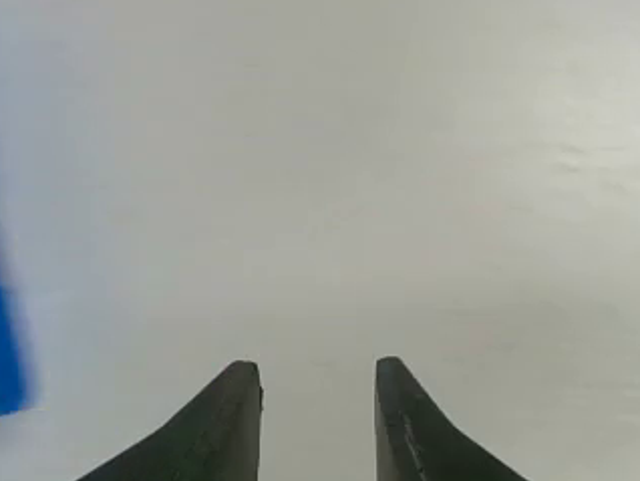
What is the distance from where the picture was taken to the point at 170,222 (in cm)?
34.6

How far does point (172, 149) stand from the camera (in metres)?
0.35

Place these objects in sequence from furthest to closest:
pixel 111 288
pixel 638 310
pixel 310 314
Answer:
pixel 111 288, pixel 310 314, pixel 638 310

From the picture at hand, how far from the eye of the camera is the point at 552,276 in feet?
0.99

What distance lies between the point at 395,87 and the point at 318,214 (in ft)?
0.19

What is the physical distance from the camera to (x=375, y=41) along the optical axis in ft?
1.05

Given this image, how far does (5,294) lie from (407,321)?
182mm

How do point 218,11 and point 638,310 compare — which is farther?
point 218,11

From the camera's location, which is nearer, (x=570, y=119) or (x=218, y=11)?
(x=570, y=119)

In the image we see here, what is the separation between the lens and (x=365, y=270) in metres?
0.32

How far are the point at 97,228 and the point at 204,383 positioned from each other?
84 millimetres

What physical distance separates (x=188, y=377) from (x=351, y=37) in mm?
158

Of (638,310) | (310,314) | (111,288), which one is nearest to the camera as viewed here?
(638,310)

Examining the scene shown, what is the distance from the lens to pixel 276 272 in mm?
332

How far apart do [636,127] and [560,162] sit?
0.03 m

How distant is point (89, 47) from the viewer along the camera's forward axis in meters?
0.36

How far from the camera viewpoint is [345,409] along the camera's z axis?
0.32 meters

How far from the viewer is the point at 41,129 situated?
36.4 centimetres

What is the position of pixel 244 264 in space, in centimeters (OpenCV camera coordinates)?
(-3.2, 1.0, 33.6)

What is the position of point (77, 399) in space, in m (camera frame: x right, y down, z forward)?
(-0.109, 0.072, 0.358)

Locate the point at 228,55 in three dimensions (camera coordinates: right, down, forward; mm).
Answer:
(-38, -78, 339)

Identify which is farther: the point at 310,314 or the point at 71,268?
the point at 71,268

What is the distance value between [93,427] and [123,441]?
0.02 meters
